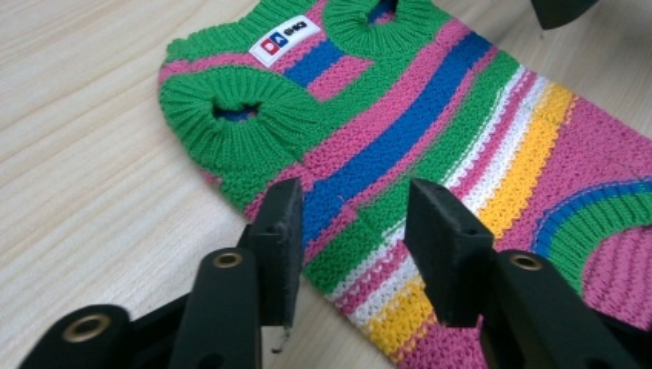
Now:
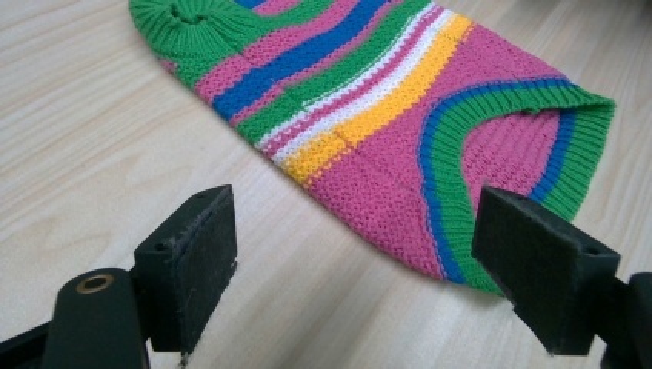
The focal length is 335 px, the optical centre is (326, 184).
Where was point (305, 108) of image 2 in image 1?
[385, 240]
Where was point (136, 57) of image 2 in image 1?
[167, 162]
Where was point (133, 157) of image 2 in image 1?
hidden
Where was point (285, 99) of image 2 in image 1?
[359, 227]
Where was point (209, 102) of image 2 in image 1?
hidden
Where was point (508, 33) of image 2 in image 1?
[611, 101]
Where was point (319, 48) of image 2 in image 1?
[394, 145]
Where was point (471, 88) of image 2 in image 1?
[582, 194]
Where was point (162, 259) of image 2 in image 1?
on the gripper
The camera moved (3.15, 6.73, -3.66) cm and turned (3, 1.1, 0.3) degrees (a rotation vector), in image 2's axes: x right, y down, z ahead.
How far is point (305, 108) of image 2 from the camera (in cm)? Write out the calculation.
Match in image 1: (385, 240)
Lens distortion: small
With the camera's turn undone = (385, 240) rotated by (-3, -1.1, -0.3) degrees = (379, 258)
Shift in y = 258 - 108 = 150 px
Pixels from centre = 258 - 184 = 74 px
Depth = (focal length × move down - pixels from centre × move ahead) / shift = (335 × 6.73 - 74 × (-3.66)) / 150 = (2254.55 - (-270.84)) / 150 = 2525.39 / 150 = 16.8 cm
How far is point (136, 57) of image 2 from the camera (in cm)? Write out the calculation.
Match in image 1: (167, 162)
Lens distortion: small
With the camera's turn undone = (167, 162) rotated by (-3, -1.1, -0.3) degrees = (159, 180)
Shift in y = 180 - 57 = 123 px
Pixels from centre = 180 - 184 = -4 px
Depth = (focal length × move down - pixels from centre × move ahead) / shift = (335 × 6.73 - (-4) × (-3.66)) / 123 = (2254.55 - 14.64) / 123 = 2239.91 / 123 = 18.2 cm
